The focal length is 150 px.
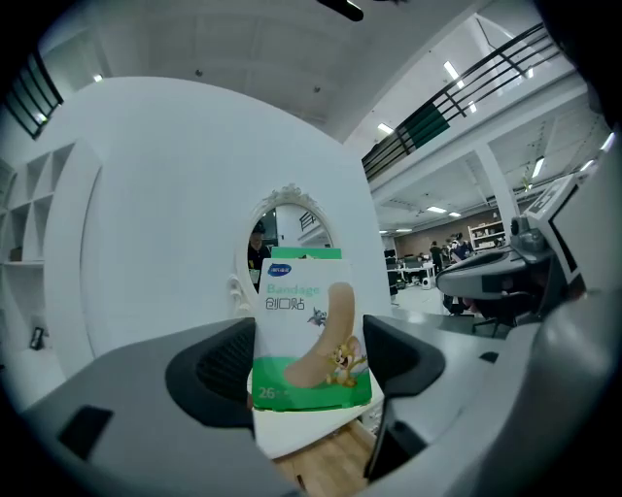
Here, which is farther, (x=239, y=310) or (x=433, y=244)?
(x=433, y=244)

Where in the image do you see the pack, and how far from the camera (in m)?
[309, 334], 0.079 m

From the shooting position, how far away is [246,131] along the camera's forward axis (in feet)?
2.385

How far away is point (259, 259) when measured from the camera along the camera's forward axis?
67.0cm

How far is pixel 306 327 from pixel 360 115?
5736 mm

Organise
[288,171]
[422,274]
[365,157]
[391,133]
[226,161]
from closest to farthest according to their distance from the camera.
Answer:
[226,161]
[288,171]
[391,133]
[365,157]
[422,274]

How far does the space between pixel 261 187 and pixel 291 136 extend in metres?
0.492

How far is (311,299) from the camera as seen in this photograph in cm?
9.1

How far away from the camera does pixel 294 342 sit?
0.248 feet

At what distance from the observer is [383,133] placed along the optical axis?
4.420m

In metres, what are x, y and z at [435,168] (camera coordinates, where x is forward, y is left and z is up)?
(2.022, -2.289, 1.471)

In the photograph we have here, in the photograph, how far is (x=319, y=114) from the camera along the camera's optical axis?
4.013 metres

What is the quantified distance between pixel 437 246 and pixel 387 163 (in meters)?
4.335

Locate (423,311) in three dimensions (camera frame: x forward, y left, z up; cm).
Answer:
(282.4, -264.3, -149.0)

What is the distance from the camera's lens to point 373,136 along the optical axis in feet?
14.786

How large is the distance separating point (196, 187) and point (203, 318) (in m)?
0.614

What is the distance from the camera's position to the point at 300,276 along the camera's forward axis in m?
0.097

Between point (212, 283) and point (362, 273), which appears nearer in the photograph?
point (212, 283)
